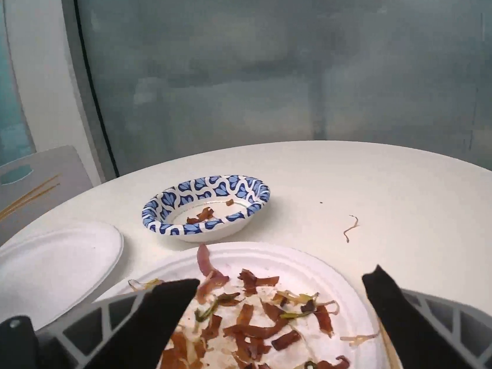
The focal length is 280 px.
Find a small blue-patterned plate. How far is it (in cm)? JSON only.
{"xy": [235, 197], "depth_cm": 47.4}
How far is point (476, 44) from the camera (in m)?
0.64
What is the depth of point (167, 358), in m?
0.22
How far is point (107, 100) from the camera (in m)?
1.09
